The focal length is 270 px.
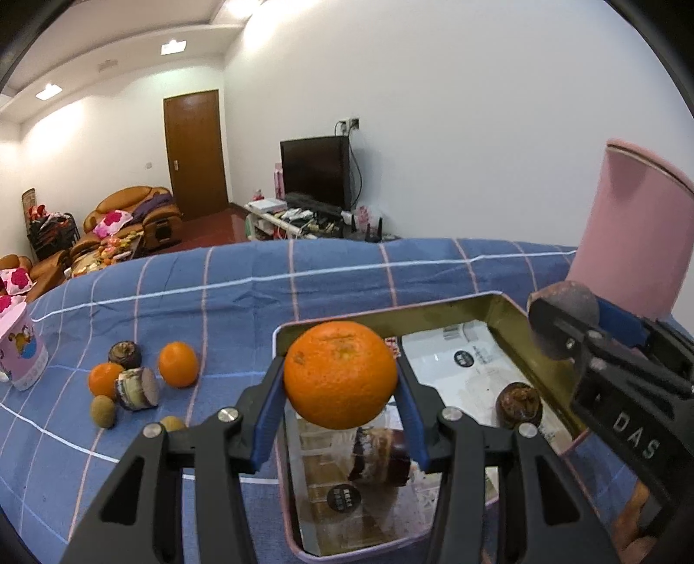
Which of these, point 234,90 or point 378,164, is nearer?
point 378,164

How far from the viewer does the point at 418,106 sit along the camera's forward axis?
0.966m

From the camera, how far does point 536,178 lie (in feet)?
2.281

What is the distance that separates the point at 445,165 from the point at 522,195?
0.373 metres

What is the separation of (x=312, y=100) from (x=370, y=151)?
74.2 cm

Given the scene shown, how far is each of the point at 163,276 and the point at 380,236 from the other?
3.836 feet

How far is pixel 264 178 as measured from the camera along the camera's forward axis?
260.2 cm

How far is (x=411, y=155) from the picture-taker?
3.687 ft

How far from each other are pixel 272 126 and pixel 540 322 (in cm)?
269.6

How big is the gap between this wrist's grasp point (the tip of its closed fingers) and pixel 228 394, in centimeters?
10.8

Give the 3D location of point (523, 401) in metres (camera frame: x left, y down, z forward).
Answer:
(-0.124, 0.070, 0.137)

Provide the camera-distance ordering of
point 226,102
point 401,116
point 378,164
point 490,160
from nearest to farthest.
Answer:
point 490,160, point 401,116, point 378,164, point 226,102

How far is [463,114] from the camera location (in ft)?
2.685

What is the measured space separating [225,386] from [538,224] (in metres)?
1.057

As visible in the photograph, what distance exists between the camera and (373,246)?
10.23 inches

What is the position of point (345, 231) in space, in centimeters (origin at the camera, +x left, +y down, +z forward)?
(-2.8, -33.7, 134.4)

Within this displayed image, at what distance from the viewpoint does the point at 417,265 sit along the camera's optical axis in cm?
24.8

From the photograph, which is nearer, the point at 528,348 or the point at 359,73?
the point at 528,348

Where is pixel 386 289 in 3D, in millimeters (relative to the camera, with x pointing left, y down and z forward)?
(-43, -7, 241)

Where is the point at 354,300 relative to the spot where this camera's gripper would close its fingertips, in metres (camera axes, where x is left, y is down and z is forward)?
(-0.013, -0.032, 0.107)

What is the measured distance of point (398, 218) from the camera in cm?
134.3

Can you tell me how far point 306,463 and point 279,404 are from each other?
0.075 metres

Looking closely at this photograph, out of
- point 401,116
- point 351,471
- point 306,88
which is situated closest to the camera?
point 351,471

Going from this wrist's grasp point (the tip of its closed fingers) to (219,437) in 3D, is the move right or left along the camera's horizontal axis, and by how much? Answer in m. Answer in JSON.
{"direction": "left", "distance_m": 0.034}

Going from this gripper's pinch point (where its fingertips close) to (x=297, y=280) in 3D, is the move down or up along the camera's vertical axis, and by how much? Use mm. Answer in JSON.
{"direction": "up", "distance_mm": 50}

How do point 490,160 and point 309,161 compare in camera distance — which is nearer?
point 490,160

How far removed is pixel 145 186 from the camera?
8.937ft
